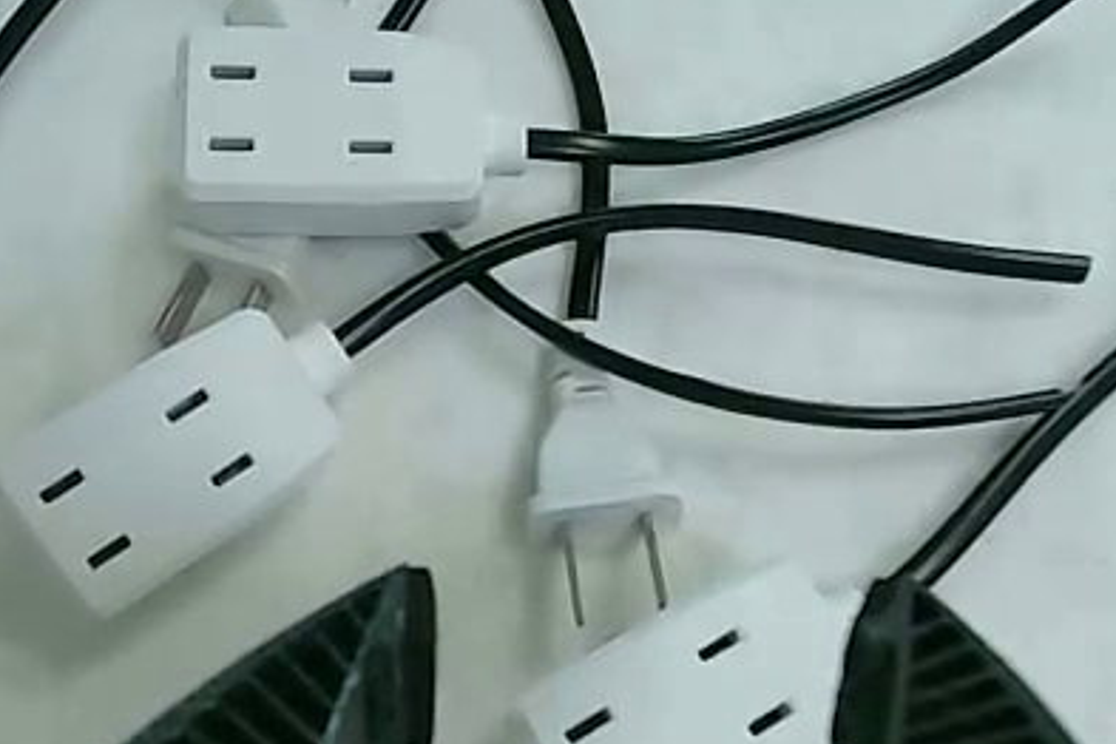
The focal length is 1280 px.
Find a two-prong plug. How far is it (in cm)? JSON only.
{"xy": [603, 489], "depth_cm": 19.8}
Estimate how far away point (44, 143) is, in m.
0.244
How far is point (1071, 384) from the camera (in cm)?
21.3
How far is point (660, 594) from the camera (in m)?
0.193
